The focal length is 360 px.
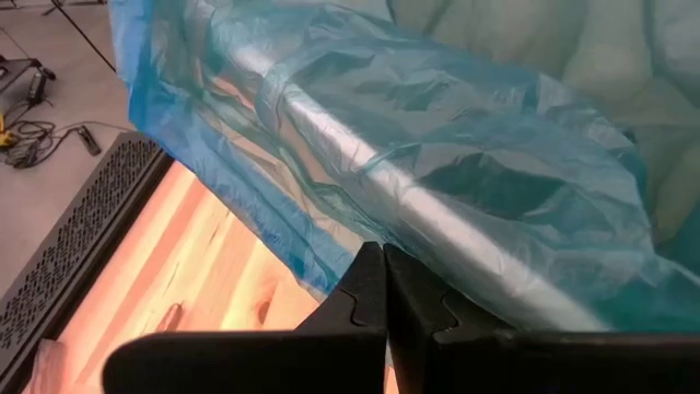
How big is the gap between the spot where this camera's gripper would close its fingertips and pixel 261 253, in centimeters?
32.0

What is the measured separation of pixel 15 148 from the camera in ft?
6.440

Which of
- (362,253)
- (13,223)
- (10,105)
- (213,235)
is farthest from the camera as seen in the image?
(10,105)

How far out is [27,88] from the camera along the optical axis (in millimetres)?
2274

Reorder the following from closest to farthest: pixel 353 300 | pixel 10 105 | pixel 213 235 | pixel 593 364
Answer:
pixel 593 364, pixel 353 300, pixel 213 235, pixel 10 105

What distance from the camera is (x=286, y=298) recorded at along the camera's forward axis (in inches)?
14.53

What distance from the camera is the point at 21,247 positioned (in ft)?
5.058

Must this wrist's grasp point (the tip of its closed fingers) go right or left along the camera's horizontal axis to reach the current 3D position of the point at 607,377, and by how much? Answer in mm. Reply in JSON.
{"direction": "right", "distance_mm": 17}

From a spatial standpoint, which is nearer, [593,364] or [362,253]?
[593,364]

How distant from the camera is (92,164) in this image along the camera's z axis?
1.798 metres

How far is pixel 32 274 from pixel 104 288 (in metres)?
0.445

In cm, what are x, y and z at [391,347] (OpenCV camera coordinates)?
(0.9, 3.6, 8.7)

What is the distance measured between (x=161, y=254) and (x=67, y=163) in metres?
1.912

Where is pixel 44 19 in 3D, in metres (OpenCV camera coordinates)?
(-2.662, -1.565, 3.027)

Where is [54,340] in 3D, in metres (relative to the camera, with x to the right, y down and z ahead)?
(-0.318, 0.149, 0.373)

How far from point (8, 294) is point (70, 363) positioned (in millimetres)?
485

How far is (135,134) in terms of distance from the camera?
0.906m

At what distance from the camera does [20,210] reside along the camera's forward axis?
1683mm

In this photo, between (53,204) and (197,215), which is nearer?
(197,215)

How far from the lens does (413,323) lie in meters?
0.069

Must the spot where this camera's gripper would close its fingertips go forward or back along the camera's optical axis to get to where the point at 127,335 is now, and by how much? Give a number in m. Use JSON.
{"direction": "forward", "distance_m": 0.263}

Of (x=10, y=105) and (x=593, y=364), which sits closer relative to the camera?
(x=593, y=364)

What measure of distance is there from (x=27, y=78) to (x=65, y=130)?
696 millimetres

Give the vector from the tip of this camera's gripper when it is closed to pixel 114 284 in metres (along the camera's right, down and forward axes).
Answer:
(-0.291, 0.079, 0.303)

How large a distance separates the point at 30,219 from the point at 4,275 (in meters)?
0.288

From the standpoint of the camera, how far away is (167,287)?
39.9cm

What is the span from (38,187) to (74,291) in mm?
1867
